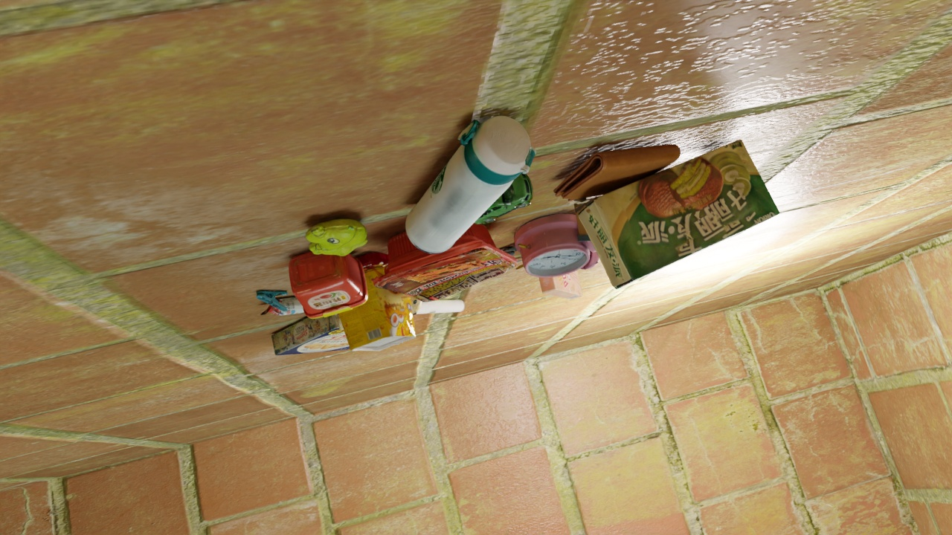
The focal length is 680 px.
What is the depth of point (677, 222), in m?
0.856
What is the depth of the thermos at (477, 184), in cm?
73.4
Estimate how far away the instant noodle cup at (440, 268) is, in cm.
94.2
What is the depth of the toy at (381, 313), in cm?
115.7
